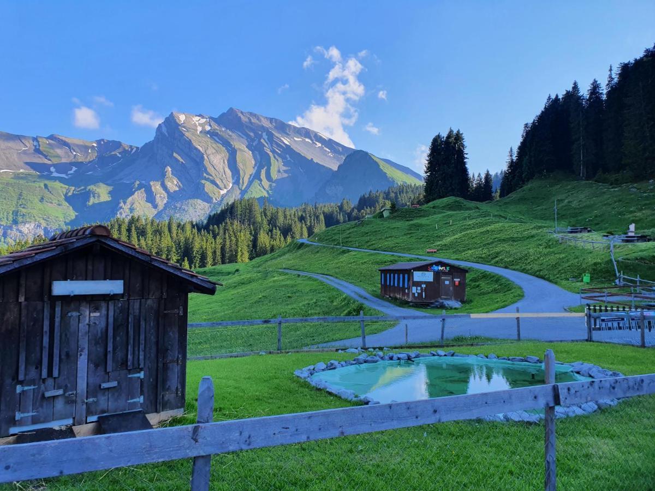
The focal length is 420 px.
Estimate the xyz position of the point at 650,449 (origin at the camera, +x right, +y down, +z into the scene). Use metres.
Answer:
(4.89, 3.08, 6.27)

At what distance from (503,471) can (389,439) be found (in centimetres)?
177

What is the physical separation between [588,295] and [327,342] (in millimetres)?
21235

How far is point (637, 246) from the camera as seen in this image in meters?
39.4

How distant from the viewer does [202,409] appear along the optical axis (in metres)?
2.94

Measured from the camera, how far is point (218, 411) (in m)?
8.20

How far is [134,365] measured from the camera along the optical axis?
7.61 meters

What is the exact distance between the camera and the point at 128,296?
25.2 feet

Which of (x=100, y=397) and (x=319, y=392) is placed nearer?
(x=100, y=397)

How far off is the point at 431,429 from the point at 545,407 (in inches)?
141

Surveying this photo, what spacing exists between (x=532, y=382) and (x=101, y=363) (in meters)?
11.2

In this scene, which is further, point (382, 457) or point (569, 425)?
point (569, 425)

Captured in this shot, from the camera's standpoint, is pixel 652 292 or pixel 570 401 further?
pixel 652 292

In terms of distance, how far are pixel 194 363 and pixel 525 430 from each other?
35.2 ft

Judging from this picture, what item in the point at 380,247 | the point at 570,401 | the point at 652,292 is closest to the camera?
the point at 570,401

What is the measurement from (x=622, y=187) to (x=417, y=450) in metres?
85.9

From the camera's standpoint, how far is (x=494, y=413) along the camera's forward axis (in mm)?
3863

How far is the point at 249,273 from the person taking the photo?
7338 cm

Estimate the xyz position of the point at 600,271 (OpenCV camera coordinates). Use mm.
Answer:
(23983, 2276, 36438)

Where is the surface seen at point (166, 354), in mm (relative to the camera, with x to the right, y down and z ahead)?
(-3118, 2116, 8023)

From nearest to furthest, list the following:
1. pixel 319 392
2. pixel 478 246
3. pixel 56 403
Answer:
pixel 56 403 → pixel 319 392 → pixel 478 246

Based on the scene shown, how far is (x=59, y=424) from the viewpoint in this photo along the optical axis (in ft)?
22.5

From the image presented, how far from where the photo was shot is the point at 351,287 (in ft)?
149
